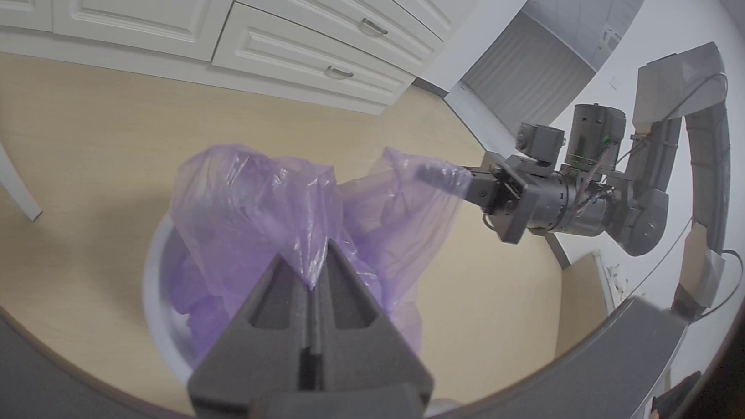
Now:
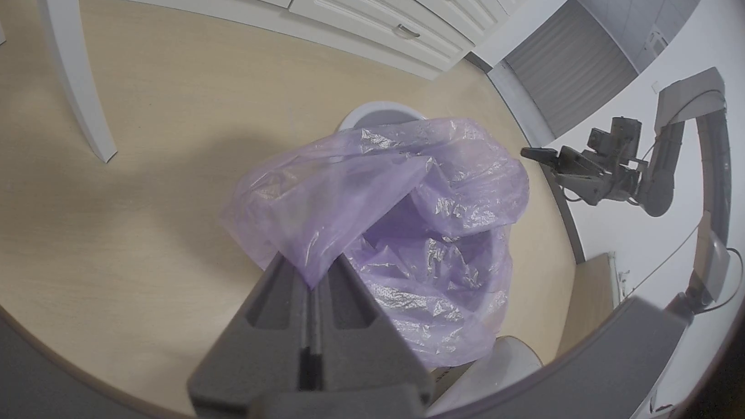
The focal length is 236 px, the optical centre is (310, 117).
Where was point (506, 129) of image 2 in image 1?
[468, 150]
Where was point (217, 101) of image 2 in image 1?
[134, 161]
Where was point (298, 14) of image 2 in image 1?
[222, 66]
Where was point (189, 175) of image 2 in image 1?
[104, 234]
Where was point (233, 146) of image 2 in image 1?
[147, 205]
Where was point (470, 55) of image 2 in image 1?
[418, 83]
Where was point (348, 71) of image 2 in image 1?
[280, 117]
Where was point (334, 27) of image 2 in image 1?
[262, 75]
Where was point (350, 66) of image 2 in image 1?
[283, 112]
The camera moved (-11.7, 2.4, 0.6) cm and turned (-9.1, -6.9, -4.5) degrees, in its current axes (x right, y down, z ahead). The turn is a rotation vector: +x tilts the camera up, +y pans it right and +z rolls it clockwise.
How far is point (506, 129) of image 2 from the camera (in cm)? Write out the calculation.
Same point in image 1: (468, 150)
Lens distortion: too large to triangulate
Depth by eye ~ 143.3 cm
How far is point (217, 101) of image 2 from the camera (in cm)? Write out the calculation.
Same point in image 1: (134, 161)
Lens distortion: too large to triangulate
Depth by eye ~ 42.5 cm
